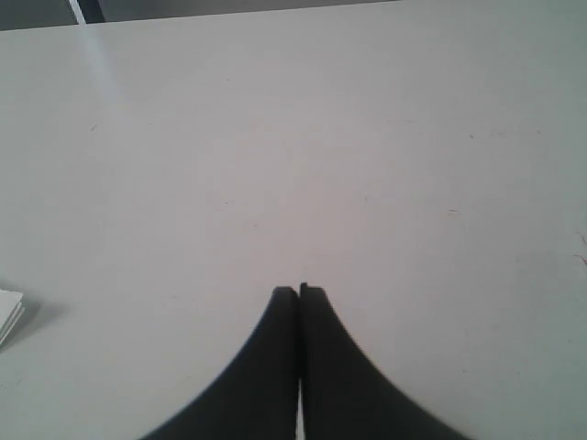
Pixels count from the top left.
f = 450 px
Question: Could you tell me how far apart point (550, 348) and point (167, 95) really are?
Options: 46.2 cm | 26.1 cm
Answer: 46.2 cm

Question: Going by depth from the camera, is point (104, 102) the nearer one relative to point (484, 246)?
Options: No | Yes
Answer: No

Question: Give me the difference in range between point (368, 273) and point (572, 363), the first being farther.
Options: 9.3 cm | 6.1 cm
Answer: 6.1 cm

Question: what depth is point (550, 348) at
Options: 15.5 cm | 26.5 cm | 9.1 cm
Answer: 26.5 cm

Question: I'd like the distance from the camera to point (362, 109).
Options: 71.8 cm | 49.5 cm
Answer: 49.5 cm

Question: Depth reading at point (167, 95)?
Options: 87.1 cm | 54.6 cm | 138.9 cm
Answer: 54.6 cm

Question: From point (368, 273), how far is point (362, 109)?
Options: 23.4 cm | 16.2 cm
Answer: 23.4 cm

